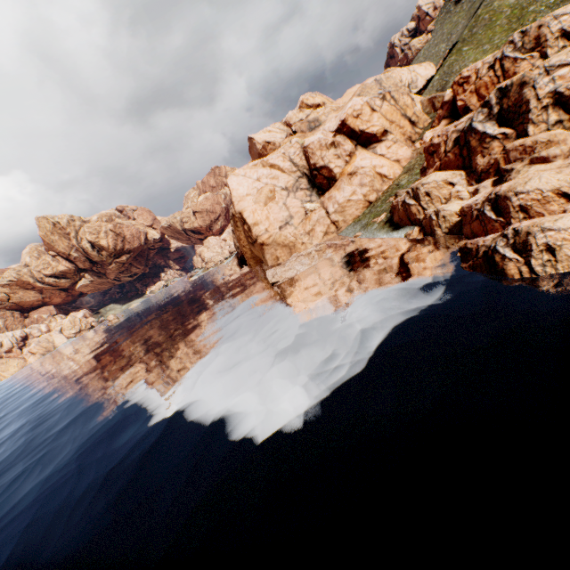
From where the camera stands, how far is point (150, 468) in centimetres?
1482

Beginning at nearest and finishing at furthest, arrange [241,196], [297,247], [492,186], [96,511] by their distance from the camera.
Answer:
[96,511], [492,186], [297,247], [241,196]

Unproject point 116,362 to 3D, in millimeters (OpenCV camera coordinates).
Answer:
(-23910, 11040, 40375)

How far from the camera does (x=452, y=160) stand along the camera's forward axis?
2862 cm

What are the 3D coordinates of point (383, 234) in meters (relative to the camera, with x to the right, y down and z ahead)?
(12.12, -6.20, 35.09)

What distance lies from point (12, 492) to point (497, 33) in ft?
337

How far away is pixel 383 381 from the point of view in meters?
12.7

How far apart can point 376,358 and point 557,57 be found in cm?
2733

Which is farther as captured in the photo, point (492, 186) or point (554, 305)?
point (492, 186)

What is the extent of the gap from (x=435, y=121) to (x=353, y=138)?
622 inches

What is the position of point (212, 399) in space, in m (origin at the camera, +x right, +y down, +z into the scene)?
(-4.67, 7.36, 18.33)

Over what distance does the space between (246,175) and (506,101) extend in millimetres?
45276

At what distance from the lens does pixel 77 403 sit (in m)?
31.1

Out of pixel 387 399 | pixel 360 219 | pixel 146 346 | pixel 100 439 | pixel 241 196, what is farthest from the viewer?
pixel 241 196

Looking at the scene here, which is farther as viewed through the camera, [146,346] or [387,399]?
[146,346]

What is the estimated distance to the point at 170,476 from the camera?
1360 centimetres

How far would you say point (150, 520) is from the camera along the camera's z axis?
38.3ft

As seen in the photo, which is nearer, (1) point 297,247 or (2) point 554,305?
(2) point 554,305

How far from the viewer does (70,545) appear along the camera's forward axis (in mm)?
12484

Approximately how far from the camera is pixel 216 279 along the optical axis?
73.4 metres

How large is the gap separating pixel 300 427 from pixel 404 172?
49.0 metres

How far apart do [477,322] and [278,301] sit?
65.9ft

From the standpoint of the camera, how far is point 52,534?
45.0 ft
